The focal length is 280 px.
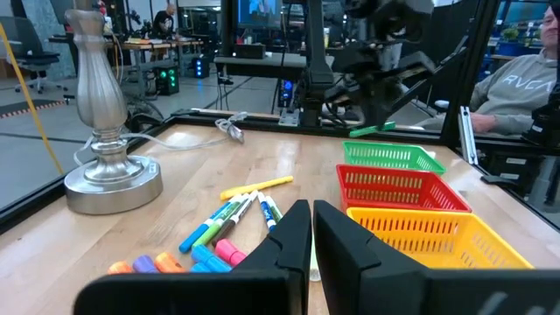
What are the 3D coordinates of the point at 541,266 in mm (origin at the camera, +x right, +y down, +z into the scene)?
(312, 128, 338)

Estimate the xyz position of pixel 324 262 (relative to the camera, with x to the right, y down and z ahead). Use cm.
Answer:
(1.3, 3.1, 8.8)

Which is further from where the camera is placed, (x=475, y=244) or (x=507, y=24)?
(x=507, y=24)

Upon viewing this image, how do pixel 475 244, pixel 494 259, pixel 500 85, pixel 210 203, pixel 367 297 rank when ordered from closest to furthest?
pixel 367 297
pixel 494 259
pixel 475 244
pixel 210 203
pixel 500 85

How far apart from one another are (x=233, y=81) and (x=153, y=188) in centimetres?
93.3

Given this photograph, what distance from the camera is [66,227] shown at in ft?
1.161

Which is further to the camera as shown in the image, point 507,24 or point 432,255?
point 507,24

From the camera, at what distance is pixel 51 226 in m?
0.356

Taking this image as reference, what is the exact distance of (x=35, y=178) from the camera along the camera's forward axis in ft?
7.120

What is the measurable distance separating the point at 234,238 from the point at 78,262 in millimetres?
170

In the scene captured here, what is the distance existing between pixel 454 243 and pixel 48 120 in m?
4.405

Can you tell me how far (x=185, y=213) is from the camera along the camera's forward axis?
1.307ft

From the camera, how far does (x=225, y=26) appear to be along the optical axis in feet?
3.583

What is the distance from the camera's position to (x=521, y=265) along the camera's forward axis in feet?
0.832

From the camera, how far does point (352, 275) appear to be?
0.209 feet

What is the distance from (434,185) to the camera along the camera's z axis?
1.376ft

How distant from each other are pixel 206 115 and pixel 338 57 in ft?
1.525
